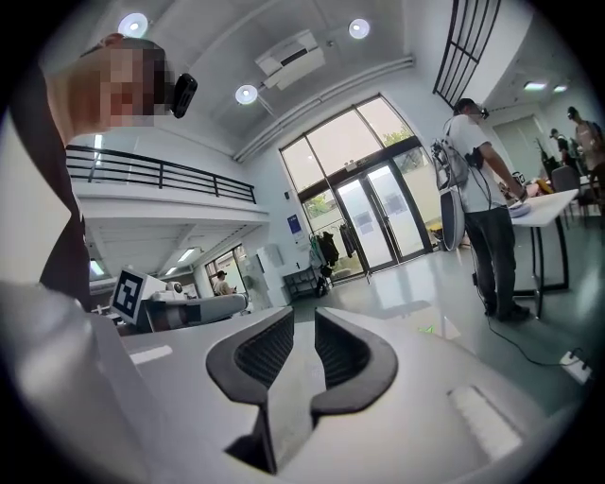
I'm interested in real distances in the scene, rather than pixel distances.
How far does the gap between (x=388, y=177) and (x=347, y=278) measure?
8.643ft

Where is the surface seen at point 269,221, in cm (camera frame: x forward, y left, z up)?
(392.1, 95.8, 47.5)

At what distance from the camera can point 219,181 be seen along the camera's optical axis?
3.105 metres

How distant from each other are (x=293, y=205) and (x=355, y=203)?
1539 millimetres

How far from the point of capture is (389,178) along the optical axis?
2872mm

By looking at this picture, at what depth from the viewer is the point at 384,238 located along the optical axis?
118.78 inches

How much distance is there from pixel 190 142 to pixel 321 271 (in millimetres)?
4573

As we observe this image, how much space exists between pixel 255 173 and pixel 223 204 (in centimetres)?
186.0

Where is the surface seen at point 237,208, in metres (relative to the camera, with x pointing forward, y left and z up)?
(3.072, 1.522, 0.693)

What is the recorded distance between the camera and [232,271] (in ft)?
16.566

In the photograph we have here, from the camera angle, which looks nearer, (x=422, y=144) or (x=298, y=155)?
(x=422, y=144)

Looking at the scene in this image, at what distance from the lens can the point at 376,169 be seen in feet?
9.765

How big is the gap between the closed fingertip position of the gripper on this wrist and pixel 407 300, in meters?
2.123

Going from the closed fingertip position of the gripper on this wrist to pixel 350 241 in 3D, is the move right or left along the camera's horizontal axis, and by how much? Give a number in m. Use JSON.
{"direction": "right", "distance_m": 0.970}

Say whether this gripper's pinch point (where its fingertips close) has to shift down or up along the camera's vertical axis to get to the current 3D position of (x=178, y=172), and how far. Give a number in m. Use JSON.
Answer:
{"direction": "up", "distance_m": 1.374}

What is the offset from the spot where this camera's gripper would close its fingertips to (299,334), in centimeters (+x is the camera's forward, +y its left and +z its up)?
(52.6, 1.8, -42.1)

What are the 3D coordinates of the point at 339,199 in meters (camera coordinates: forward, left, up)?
(3.372, -0.870, 0.946)

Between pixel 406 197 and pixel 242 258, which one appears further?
pixel 242 258

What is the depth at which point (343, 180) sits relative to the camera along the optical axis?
3263mm

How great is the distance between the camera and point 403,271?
8.053 feet

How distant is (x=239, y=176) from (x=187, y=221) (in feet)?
7.659

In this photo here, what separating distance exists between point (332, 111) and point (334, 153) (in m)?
1.294

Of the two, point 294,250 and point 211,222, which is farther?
point 294,250

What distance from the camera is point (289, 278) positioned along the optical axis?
12.043ft

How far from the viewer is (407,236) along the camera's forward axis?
2.798 metres
